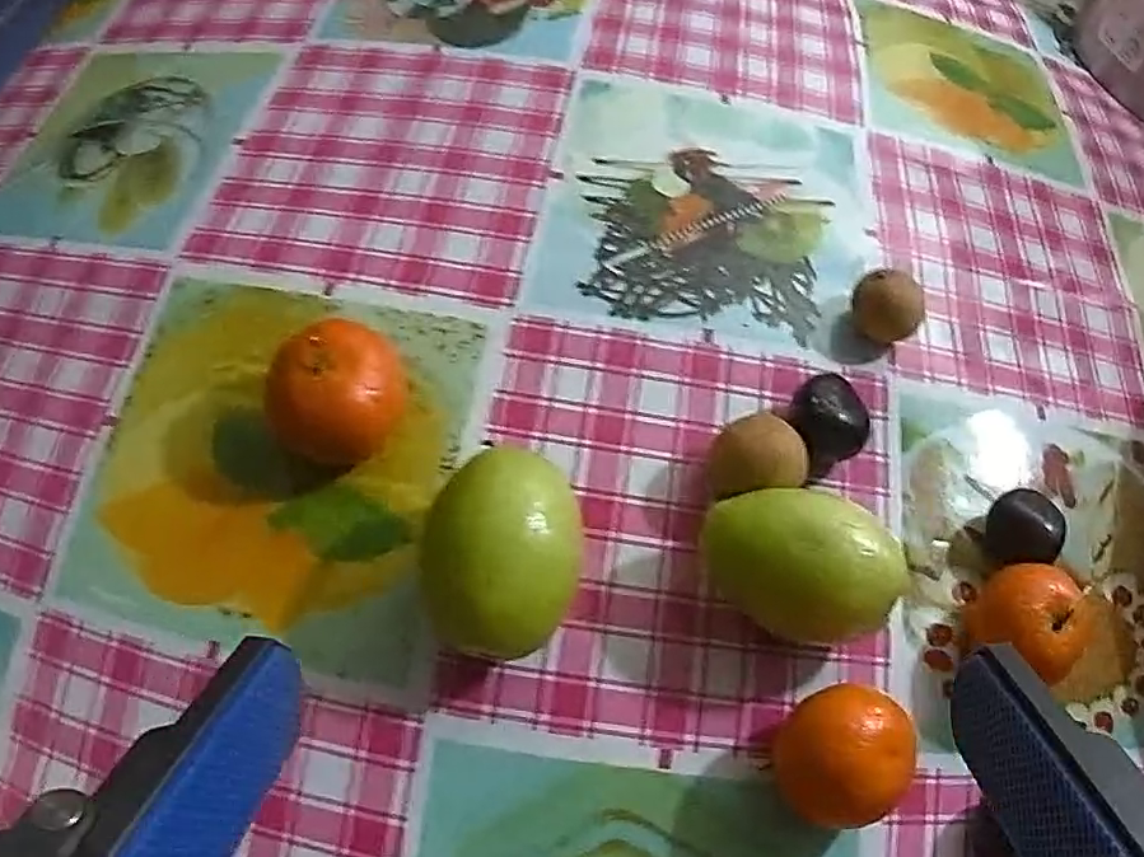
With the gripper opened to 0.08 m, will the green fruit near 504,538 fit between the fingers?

Yep.

